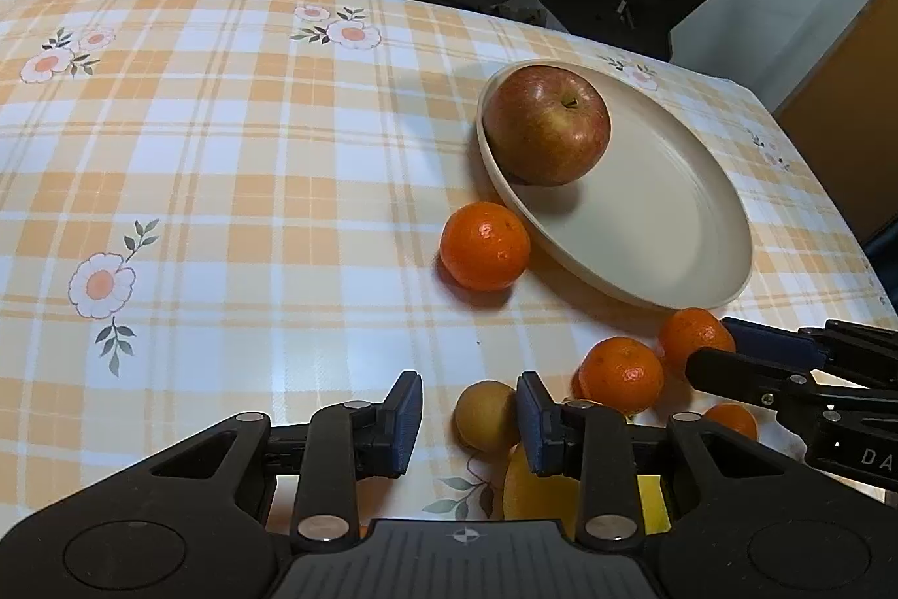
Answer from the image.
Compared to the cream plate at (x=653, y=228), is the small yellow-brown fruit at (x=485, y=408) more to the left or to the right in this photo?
left
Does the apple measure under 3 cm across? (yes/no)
no
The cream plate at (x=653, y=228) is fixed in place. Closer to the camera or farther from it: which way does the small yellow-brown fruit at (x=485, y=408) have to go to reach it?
farther
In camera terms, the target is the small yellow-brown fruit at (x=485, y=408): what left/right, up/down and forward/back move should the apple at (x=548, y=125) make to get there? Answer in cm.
left: 3.1, down: 11.5, back: 5.8
